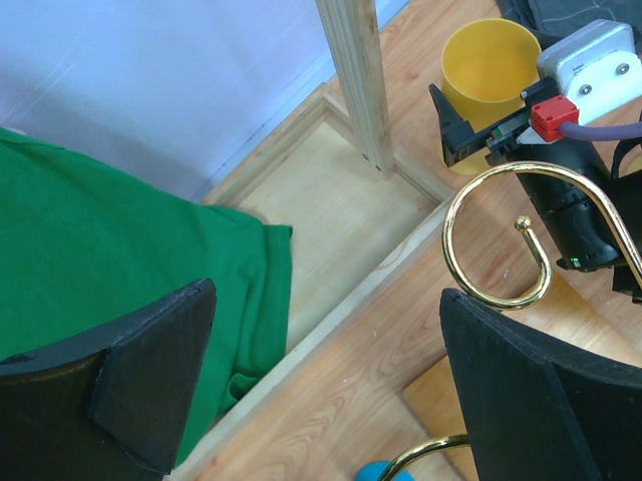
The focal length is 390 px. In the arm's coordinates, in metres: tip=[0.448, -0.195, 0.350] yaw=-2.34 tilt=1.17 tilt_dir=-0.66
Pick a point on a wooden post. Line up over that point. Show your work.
Wooden post: at (351, 27)
Going straight down, the gripper lands at: (398, 339)
Error right in the image ≈ -0.004 m
Error up in the image ≈ 0.192 m
Image right, in the arm's axes = (cos(yaw), sin(yaw)) = (cos(-2.34), sin(-2.34)) = (-0.696, -0.718)
Image up, in the arm's axes = (-sin(yaw), cos(yaw)) = (0.718, -0.696)
Move = error right × image right + error up × image up = -0.004 × (-0.696, -0.718) + 0.192 × (0.718, -0.696) = (0.141, -0.131) m
Goal = tip + move = (0.448, -0.195) + (0.141, -0.131) = (0.589, -0.326) m
Length of the move = √(0.141² + (-0.131)²) = 0.192 m
Lined up to begin with (within 0.02 m)? 0.192 ≥ 0.02, so no
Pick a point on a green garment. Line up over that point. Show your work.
Green garment: at (96, 245)
Going straight down, the gripper lands at: (398, 339)
Error right in the image ≈ -0.229 m
Error up in the image ≈ 0.062 m
Image right, in the arm's axes = (cos(yaw), sin(yaw)) = (cos(-2.34), sin(-2.34)) = (-0.696, -0.718)
Image up, in the arm's axes = (-sin(yaw), cos(yaw)) = (0.718, -0.696)
Move = error right × image right + error up × image up = -0.229 × (-0.696, -0.718) + 0.062 × (0.718, -0.696) = (0.204, 0.121) m
Goal = tip + move = (0.448, -0.195) + (0.204, 0.121) = (0.652, -0.074) m
Length of the move = √(0.204² + 0.121²) = 0.237 m
Lined up to begin with (within 0.02 m)? 0.237 ≥ 0.02, so no
